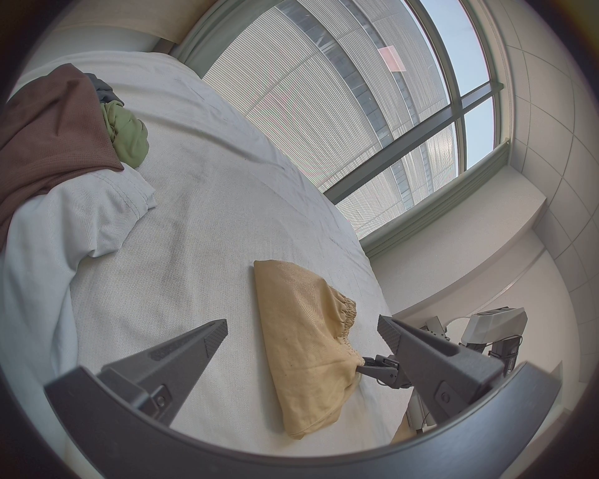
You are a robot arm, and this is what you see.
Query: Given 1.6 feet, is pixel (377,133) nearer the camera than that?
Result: No.
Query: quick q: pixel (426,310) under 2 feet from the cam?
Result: No.
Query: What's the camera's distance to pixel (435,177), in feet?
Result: ~4.5 feet.
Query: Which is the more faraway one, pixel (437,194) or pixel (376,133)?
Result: Pixel (437,194).
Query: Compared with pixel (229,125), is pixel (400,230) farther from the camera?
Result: Yes.
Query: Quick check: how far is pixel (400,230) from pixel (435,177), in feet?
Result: ~2.4 feet.
